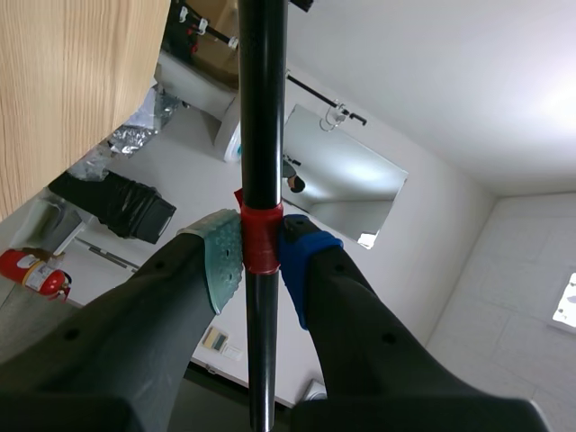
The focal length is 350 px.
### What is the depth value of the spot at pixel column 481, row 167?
237.0 centimetres

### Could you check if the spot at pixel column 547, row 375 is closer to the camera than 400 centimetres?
Yes

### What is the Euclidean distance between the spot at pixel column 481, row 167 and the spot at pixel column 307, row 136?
119.8 centimetres

